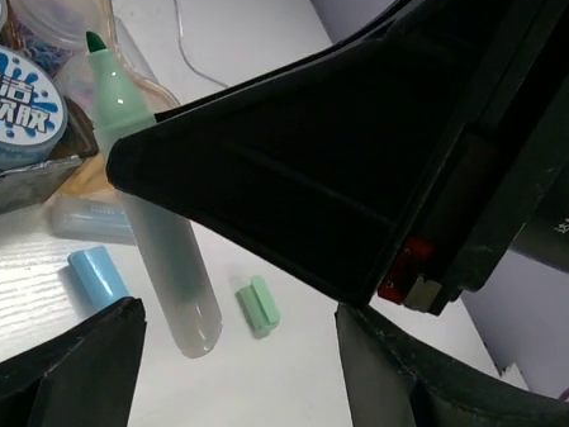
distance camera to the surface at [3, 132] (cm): 23.2
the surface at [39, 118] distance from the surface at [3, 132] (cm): 2.4
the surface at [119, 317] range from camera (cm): 12.4
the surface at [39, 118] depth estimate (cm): 25.1
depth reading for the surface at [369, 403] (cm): 10.8
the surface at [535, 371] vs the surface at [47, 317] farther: surface at [535, 371]
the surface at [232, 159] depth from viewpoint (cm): 12.8
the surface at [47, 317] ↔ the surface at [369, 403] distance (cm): 23.0
